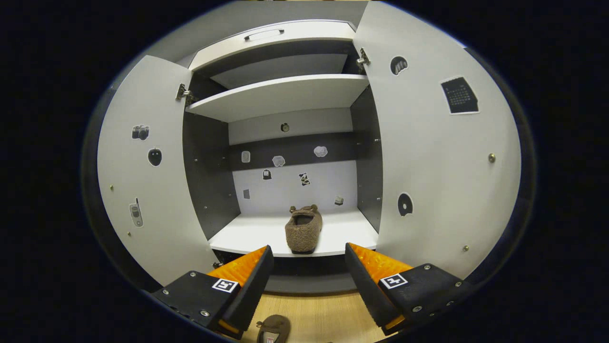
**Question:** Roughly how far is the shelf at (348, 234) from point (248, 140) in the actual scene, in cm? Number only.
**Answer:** 52.9

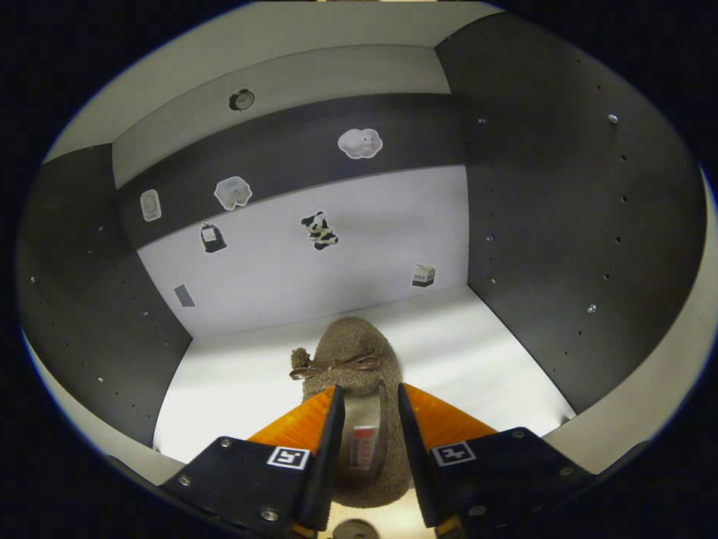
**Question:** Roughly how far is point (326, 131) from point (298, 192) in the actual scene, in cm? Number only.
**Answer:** 9.2

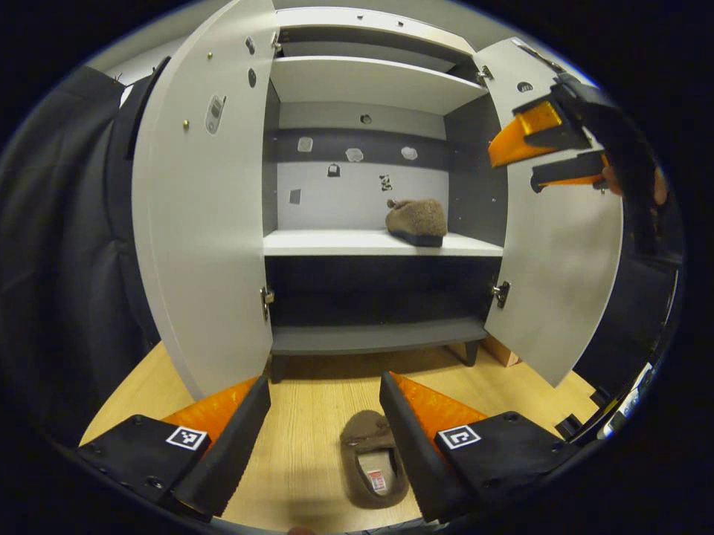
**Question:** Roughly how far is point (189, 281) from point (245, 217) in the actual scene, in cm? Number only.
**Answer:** 15.6

